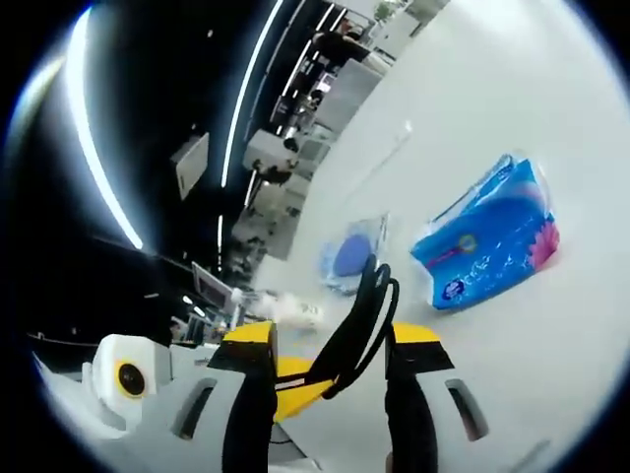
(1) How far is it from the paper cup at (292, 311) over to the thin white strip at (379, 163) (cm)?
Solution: 35.2 cm.
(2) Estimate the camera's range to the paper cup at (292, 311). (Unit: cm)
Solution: 35.2 cm.
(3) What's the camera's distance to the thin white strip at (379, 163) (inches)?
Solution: 16.9 in.
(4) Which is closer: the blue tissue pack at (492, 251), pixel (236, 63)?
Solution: The blue tissue pack at (492, 251).
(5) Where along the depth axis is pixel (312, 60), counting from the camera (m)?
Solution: 2.491 m.
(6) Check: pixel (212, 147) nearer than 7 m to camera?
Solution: Yes.
